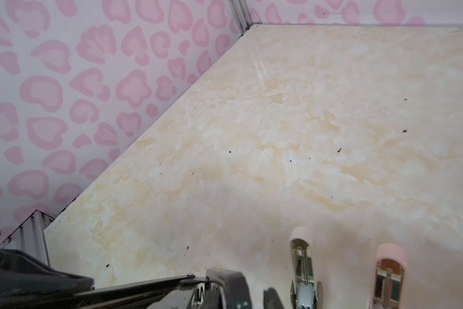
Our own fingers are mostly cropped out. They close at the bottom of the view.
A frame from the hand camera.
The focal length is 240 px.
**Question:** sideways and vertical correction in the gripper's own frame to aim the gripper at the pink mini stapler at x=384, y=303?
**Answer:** Right 0.119 meters / down 0.094 meters.

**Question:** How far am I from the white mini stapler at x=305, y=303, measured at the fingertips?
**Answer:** 0.162 meters.

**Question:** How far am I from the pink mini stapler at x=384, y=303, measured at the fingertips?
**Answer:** 0.164 meters.

